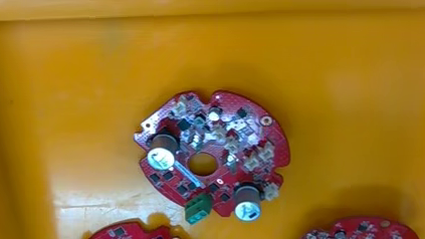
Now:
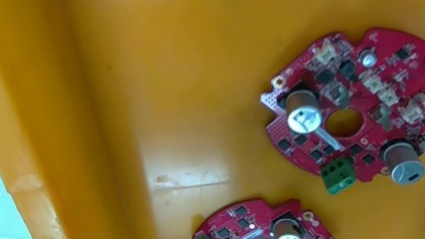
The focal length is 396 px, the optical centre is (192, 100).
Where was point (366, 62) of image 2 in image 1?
[214, 117]
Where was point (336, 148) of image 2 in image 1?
[197, 185]
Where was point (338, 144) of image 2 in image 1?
[199, 181]
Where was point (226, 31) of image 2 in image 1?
[107, 80]
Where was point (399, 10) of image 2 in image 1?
[245, 79]
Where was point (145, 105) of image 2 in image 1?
[39, 133]
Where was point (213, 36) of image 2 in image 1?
[96, 82]
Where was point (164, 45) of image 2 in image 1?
[56, 85]
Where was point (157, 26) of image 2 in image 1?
[51, 69]
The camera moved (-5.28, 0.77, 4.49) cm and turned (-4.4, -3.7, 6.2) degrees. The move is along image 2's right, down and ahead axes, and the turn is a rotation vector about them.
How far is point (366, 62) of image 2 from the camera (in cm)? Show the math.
In image 1: (214, 117)
Lens distortion: small
With the camera's turn undone = (214, 117) rotated by (4.4, 3.7, -6.2) degrees = (240, 83)
Parallax in x = 240 - 366 = -126 px
Pixels from centre = 240 - 192 = 48 px
Depth = (focal length × move right - pixels from centre × move ahead) / parallax = (396 × (-5.28) - 48 × 4.49) / (-126) = (-2090.88 - 215.52) / (-126) = -2306.4 / (-126) = 18.3 cm
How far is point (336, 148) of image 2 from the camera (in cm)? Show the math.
In image 1: (197, 185)
Lens distortion: small
With the camera's turn undone = (197, 185) rotated by (4.4, 3.7, -6.2) degrees = (230, 152)
Parallax in x = 230 - 336 = -106 px
Pixels from centre = 230 - 192 = 38 px
Depth = (focal length × move right - pixels from centre × move ahead) / parallax = (396 × (-5.28) - 38 × 4.49) / (-106) = (-2090.88 - 170.62) / (-106) = -2261.5 / (-106) = 21.3 cm
